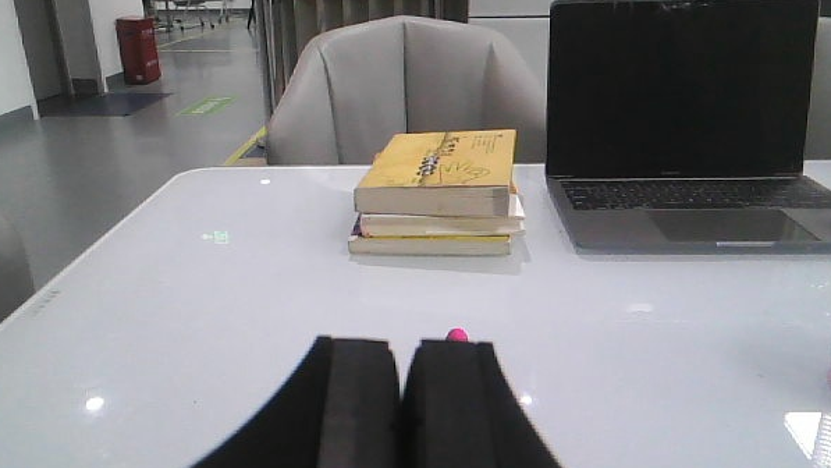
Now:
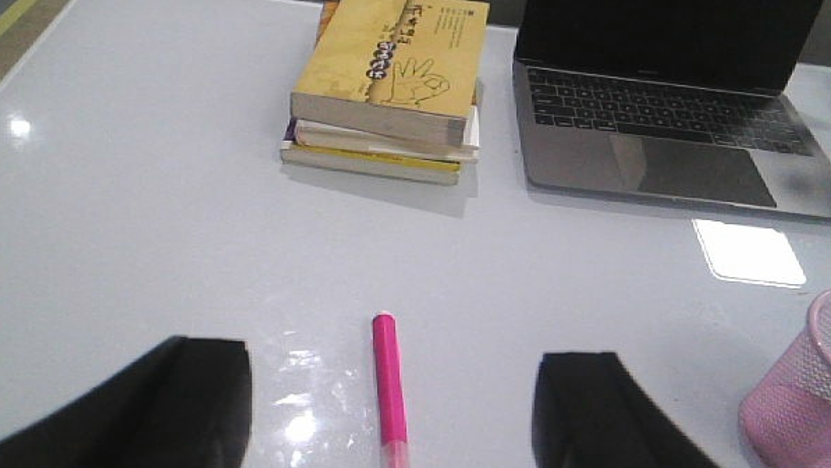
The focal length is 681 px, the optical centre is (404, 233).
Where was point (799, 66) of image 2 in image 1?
[813, 161]
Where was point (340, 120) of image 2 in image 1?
[398, 208]
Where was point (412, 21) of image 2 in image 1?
[451, 145]
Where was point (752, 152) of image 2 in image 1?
[785, 210]
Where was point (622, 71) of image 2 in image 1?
[647, 174]
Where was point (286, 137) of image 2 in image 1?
[352, 233]
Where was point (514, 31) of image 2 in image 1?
[542, 164]
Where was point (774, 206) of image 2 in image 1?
[819, 240]
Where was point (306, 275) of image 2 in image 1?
[381, 320]
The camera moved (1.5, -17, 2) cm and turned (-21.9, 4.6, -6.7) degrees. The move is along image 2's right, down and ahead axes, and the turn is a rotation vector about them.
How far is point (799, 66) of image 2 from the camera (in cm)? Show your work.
Same point in image 1: (813, 161)
Lens distortion: small
Without the rotation = (813, 161) rotated by (21.9, -4.6, 6.7) degrees = (801, -65)
Shift in y = -65 − 66 = -131 px
Pixels from centre = -65 − 233 = -298 px
Depth = (focal length × move down − pixels from centre × move ahead) / shift = (681 × (-17) − (-298) × 2) / (-131) = (-11577 − (-596)) / (-131) = -10981 / (-131) = 83.8 cm
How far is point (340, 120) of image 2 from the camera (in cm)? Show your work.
Same point in image 1: (398, 208)
Lens distortion: small
Without the rotation = (398, 208) rotated by (21.9, -4.6, 6.7) degrees = (359, -74)
Shift in y = -74 − 120 = -194 px
Pixels from centre = -74 − 233 = -307 px
Depth = (focal length × move down − pixels from centre × move ahead) / shift = (681 × (-17) − (-307) × 2) / (-194) = (-11577 − (-614)) / (-194) = -10963 / (-194) = 56.5 cm
